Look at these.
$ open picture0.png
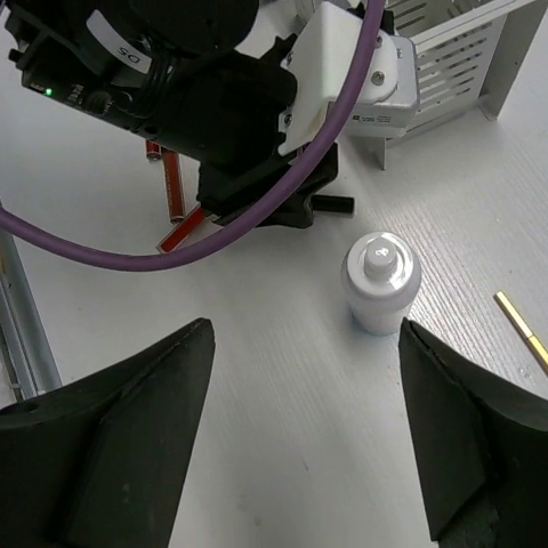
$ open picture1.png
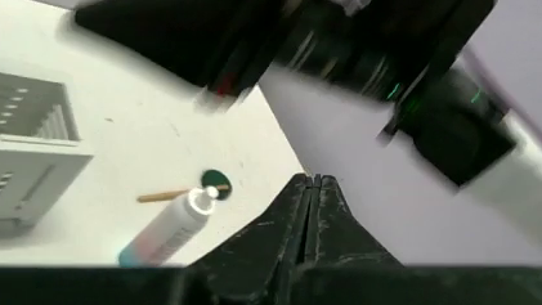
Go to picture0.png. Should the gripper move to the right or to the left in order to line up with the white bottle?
Right.
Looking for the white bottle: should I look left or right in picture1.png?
Left.
